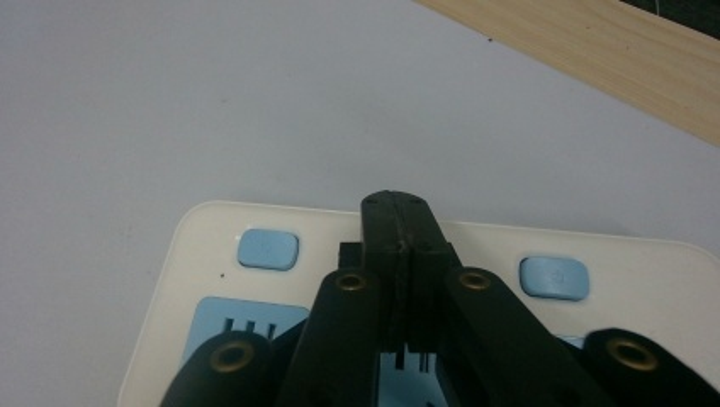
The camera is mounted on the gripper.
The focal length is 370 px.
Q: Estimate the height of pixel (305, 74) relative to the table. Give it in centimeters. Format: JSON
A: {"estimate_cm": 0.0}
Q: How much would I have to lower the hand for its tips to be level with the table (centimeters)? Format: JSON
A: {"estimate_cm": 3.0}
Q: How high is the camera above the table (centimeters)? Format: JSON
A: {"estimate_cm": 13.5}
